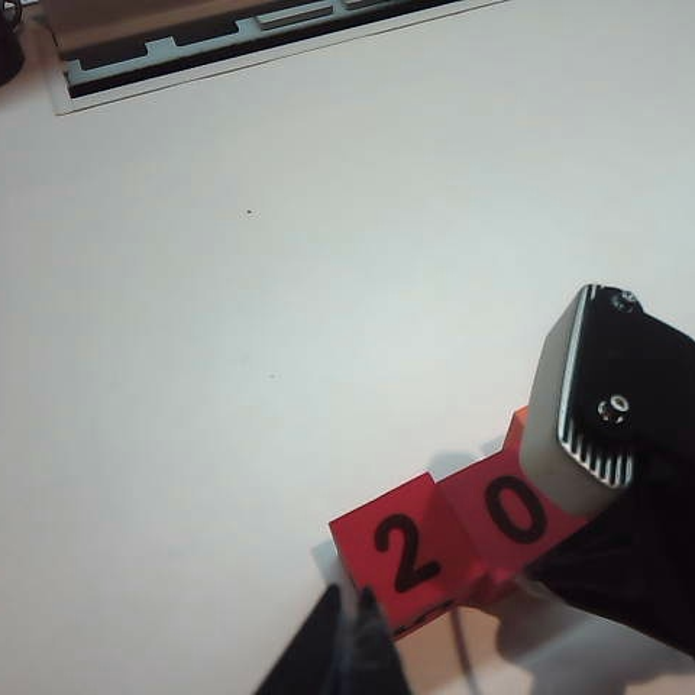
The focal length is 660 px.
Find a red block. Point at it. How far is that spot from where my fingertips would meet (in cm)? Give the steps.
Where the fingertips would meet: at (347, 612), depth ≈ 9.5 cm
Red block: at (404, 543), depth ≈ 28.2 cm
Ahead = object depth − fingertip depth = 28.2 − 9.5 = 18.7 cm
Right of the fingertips ≈ 0.6 cm
Down from the fingertips ≈ 4.5 cm
Distance = √(ahead² + right² + down²) = √(18.7² + 0.6² + 4.5²) = 19.2 cm
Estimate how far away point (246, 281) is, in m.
0.419
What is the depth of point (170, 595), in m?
0.318
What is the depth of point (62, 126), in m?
0.493
